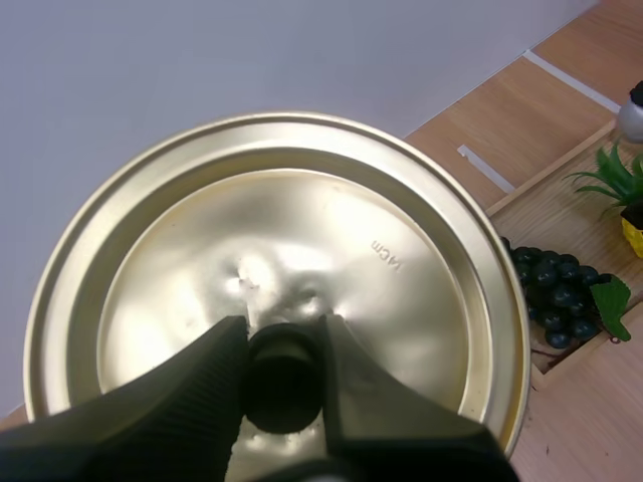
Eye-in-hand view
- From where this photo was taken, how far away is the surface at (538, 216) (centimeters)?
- Relative to the camera, the surface at (538, 216) sits at a depth of 41.3 centimeters.
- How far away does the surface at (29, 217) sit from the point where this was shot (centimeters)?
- From the lens, the surface at (29, 217) is about 29.3 centimeters away.
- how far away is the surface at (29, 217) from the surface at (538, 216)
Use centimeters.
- In the real scene, the surface at (538, 216) and the surface at (29, 217) are separated by 46.5 centimeters, point to point.
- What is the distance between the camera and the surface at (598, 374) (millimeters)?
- The surface at (598, 374) is at a depth of 350 millimeters.
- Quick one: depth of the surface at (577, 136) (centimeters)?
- From the lens, the surface at (577, 136) is about 45.2 centimeters away.
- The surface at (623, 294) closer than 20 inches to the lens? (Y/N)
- Y
